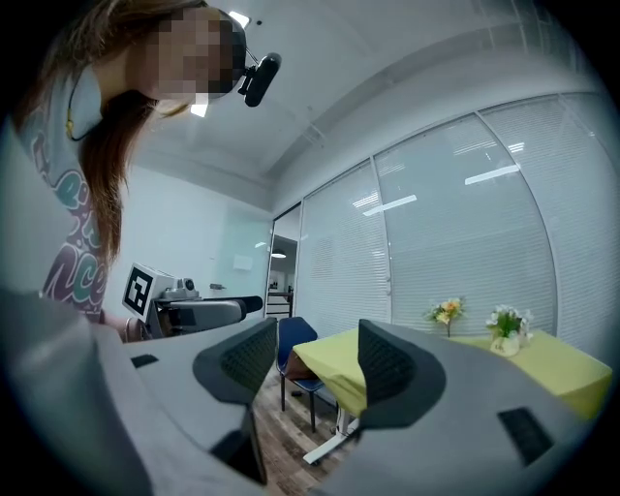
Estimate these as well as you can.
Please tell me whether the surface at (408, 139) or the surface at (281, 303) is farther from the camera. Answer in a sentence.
That's the surface at (281, 303).
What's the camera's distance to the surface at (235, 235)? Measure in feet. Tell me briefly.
7.3 ft or so.
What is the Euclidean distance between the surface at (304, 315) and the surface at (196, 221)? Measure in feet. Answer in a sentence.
I'd say 6.8 ft.
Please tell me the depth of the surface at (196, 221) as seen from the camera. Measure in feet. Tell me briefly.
Depth: 6.1 ft.
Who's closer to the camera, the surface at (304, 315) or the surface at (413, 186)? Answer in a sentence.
I'd say the surface at (413, 186).
